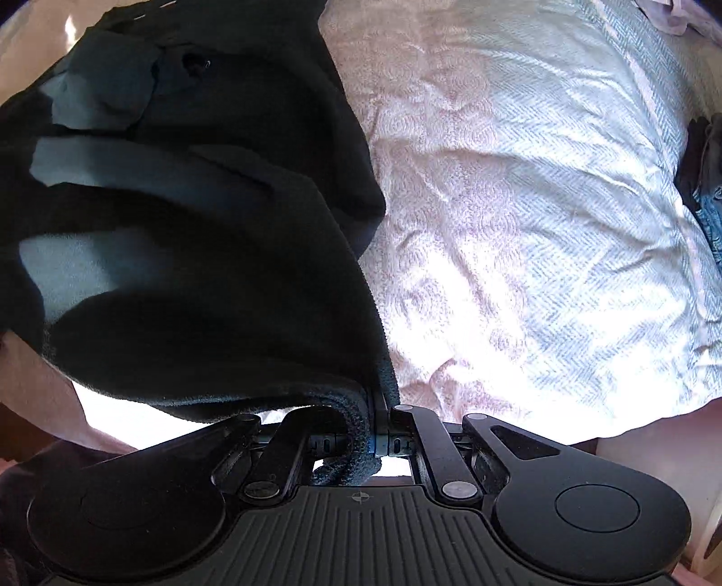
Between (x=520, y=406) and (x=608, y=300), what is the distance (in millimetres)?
136

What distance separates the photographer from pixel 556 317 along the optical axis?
259 mm

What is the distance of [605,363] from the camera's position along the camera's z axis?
0.265 metres

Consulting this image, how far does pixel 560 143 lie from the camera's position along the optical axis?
25.6 cm

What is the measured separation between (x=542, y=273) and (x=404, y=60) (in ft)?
0.764

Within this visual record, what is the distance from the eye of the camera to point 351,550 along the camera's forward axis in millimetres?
42

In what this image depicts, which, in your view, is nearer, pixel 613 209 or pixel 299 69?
pixel 299 69

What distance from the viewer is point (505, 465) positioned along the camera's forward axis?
0.061 meters

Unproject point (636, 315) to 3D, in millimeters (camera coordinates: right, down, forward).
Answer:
(281, 2, 263)

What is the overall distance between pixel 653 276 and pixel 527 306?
187mm

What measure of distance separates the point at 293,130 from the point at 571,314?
0.882ft

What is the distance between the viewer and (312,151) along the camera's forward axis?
19.5 centimetres

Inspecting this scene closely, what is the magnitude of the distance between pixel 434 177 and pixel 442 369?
155mm

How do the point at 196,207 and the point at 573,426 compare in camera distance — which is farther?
the point at 573,426

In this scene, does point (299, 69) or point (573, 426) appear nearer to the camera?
point (299, 69)

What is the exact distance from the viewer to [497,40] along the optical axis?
24.1 cm

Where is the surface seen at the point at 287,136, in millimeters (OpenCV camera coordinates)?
(-50, -113, 190)

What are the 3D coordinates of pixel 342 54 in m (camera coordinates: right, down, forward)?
(-0.021, -0.241, 0.243)

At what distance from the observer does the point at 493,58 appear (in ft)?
0.824

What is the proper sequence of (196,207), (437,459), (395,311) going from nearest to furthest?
(437,459), (196,207), (395,311)

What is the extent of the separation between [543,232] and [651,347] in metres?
0.192

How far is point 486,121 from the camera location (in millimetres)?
253

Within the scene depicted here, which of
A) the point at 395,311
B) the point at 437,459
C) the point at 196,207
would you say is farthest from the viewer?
the point at 395,311
